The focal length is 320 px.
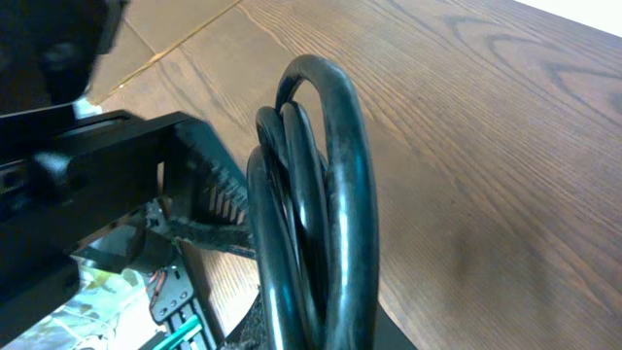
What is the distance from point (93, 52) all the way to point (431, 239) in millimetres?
409

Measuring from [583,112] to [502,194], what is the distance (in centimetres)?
16.8

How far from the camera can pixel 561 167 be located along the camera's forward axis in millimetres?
405

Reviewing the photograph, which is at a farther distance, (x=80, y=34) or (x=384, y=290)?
(x=384, y=290)

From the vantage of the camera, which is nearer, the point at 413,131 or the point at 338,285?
the point at 338,285

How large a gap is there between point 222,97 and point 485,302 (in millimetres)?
603

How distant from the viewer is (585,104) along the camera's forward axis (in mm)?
434

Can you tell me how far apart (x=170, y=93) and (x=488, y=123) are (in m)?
0.679

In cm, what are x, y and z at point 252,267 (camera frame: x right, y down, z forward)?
(-8.4, 14.2, 47.4)

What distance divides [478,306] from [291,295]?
0.379 meters

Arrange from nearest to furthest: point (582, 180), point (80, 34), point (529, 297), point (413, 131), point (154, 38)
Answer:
point (80, 34) → point (529, 297) → point (582, 180) → point (413, 131) → point (154, 38)

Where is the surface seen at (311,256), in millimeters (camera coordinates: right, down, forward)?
(1, 20, 77)

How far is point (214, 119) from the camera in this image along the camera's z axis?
0.665 meters

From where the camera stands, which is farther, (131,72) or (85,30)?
(131,72)

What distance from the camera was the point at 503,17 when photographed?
0.552 metres

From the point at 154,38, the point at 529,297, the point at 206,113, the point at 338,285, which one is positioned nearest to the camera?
the point at 338,285

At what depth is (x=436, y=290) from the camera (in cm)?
38.3

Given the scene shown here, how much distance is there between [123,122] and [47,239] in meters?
0.055

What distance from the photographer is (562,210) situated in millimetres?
381

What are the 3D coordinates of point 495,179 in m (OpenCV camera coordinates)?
(0.253, 0.008, 0.424)

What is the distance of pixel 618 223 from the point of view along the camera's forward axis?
14.10 inches

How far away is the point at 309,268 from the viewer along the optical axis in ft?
0.249

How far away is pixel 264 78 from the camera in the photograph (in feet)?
2.222
